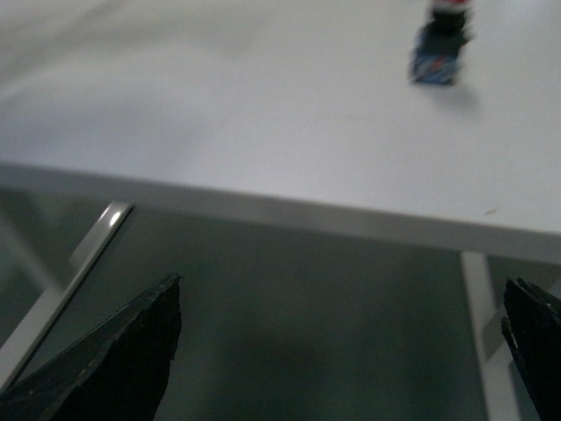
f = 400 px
The gap between the jaw tips and the red-capped button at x=443, y=30 is about 27 cm.
